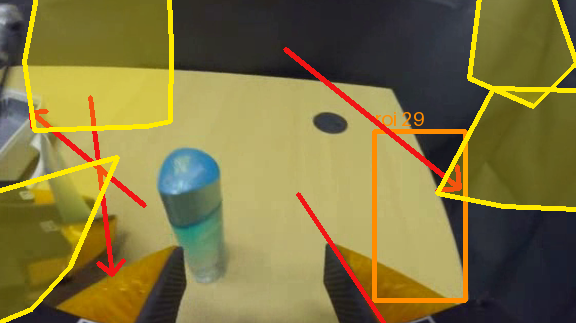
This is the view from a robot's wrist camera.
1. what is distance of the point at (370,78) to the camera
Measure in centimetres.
67.8 cm.
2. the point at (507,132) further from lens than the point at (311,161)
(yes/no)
Yes.
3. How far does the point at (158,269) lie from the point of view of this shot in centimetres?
12.2 cm.
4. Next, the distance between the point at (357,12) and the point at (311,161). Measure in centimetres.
34.1 cm.
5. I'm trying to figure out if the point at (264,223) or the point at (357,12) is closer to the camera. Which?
The point at (264,223).
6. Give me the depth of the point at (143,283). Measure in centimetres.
10.9 cm.
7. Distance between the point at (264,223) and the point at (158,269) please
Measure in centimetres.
25.1 cm.
